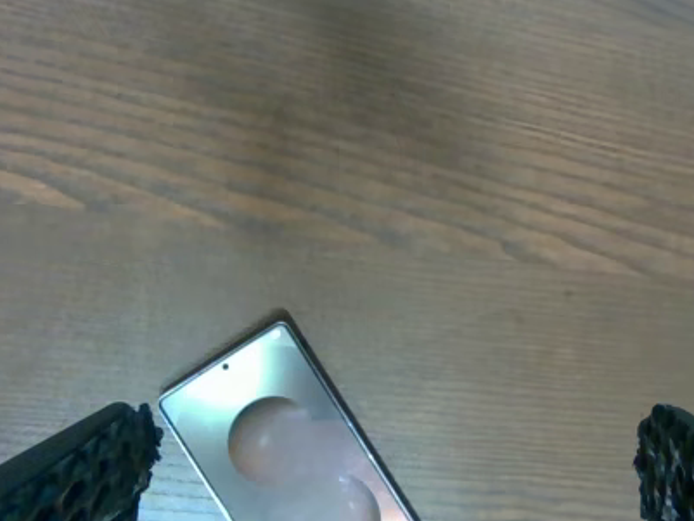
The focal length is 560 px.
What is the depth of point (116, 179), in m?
0.304
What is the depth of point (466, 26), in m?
0.373
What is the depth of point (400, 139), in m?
0.349
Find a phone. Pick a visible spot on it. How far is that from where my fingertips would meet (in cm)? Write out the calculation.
Where the fingertips would meet: pixel (393, 438), depth: about 9.5 cm
Phone: pixel (258, 418), depth: about 29.5 cm
Forward = object depth - fingertip depth = 29.5 - 9.5 = 20.0 cm
Right of the fingertips: about -7.3 cm
Down from the fingertips: about 6.0 cm
Distance = sqrt(forward^2 + right^2 + down^2) = sqrt(20.0^2 + (-7.3)^2 + 6.0^2) = 22.1 cm
